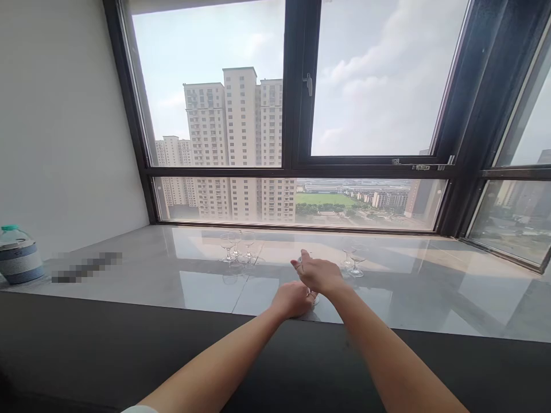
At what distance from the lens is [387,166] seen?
93.5 cm

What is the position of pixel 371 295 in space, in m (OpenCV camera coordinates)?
(0.634, 0.788, 1.183)

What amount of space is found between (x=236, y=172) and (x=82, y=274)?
0.924 metres

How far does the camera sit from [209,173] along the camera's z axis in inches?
43.77

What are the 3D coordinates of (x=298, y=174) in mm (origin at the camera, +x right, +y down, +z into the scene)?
(122, -229, 956)

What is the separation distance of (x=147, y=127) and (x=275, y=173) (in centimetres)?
80.5

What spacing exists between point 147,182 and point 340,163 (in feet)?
3.758

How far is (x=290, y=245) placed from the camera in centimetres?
80.2

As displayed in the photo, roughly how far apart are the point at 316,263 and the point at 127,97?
1.348 m

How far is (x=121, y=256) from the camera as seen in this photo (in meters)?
0.681

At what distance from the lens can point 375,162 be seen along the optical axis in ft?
3.030

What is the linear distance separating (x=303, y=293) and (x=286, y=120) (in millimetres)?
954

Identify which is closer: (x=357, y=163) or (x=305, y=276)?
(x=305, y=276)

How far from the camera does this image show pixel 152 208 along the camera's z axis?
1175 millimetres

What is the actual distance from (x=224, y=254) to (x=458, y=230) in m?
1.204

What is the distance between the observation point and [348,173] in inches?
38.11

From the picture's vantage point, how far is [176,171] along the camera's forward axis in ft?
3.669

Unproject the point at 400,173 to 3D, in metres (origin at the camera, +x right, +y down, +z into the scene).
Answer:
(0.657, -0.228, 0.945)

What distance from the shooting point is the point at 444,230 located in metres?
0.992
